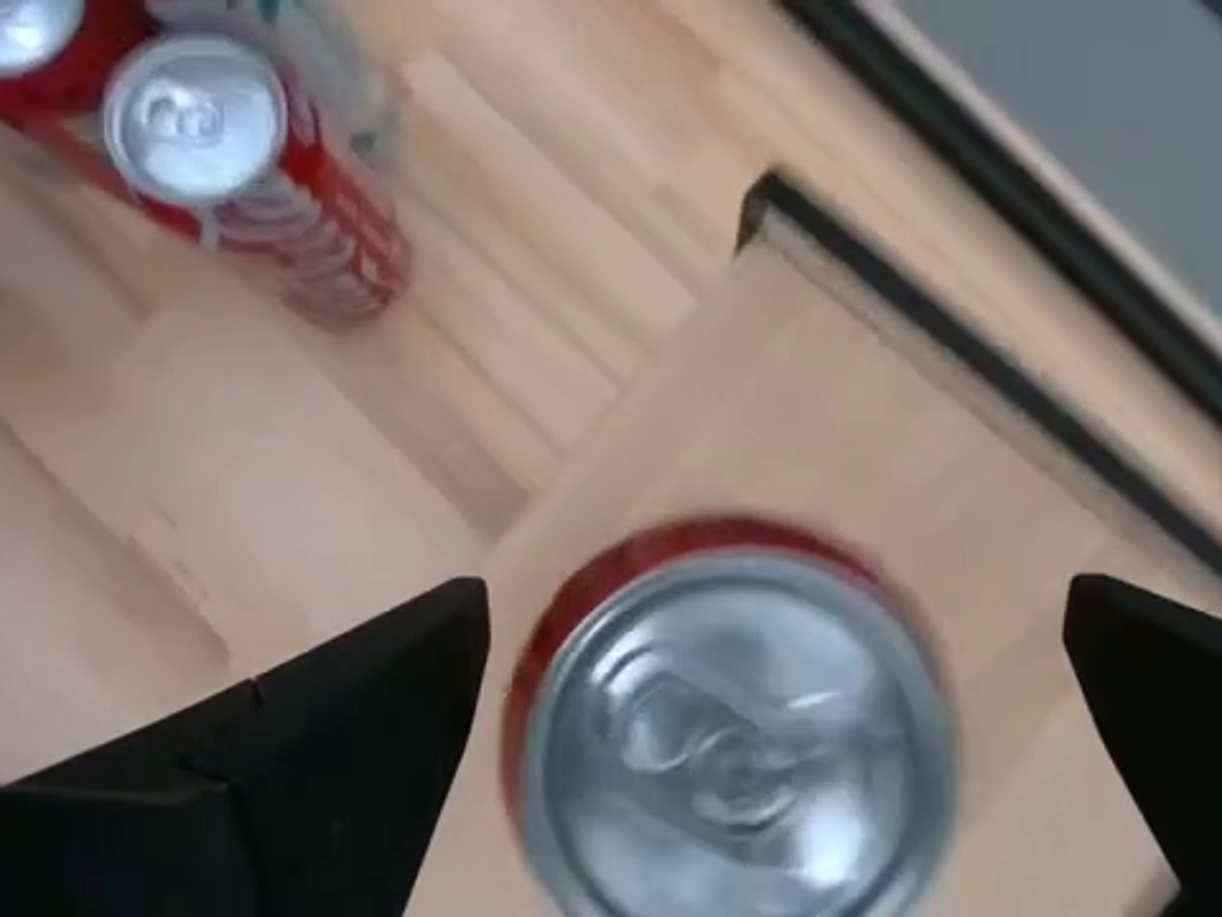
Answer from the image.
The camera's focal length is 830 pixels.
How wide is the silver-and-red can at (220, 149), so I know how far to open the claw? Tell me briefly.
The silver-and-red can at (220, 149) has a width of 0.056 m.
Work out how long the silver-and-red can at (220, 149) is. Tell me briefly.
The longest side of the silver-and-red can at (220, 149) is approximately 0.126 m.
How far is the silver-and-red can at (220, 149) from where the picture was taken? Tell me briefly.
From the lens, the silver-and-red can at (220, 149) is about 0.253 m away.
